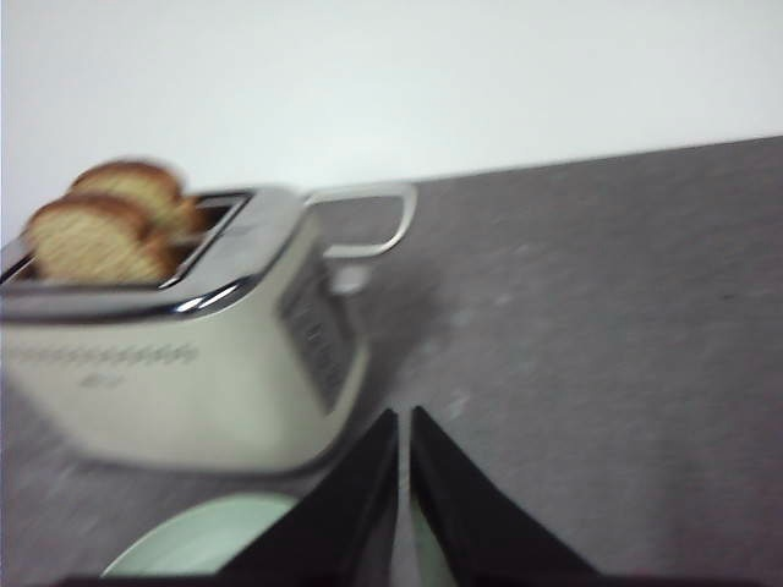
[INFO] the plate @ column 209, row 544 lateral offset from jaws: 131 mm to the left
[INFO] forward gap from the gripper tips along the gripper's axis to the plate @ column 209, row 544: 187 mm
[INFO] the bread @ column 92, row 241 lateral side vs the fingertips: Left
[INFO] the bread @ column 92, row 241 forward distance from tips along the gripper's axis: 232 mm
[INFO] Vertical direction from the tool axis to the plate @ column 209, row 544 in wrist view: Down
